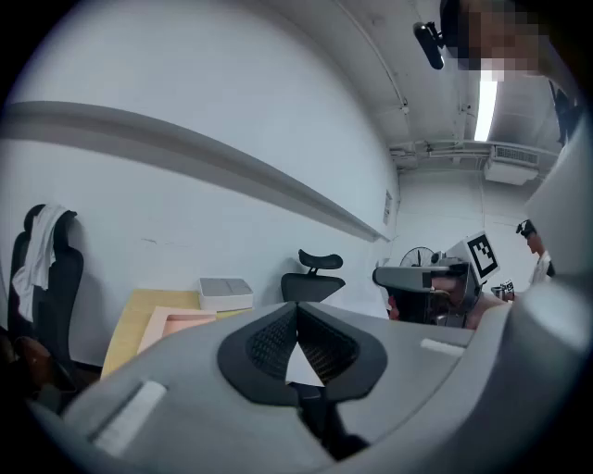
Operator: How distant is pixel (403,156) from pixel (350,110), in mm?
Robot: 2230 mm.
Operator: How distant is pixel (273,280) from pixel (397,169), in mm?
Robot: 4005 mm.
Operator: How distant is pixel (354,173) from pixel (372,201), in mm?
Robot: 654 mm.
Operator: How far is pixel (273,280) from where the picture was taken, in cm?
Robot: 104.5 cm.
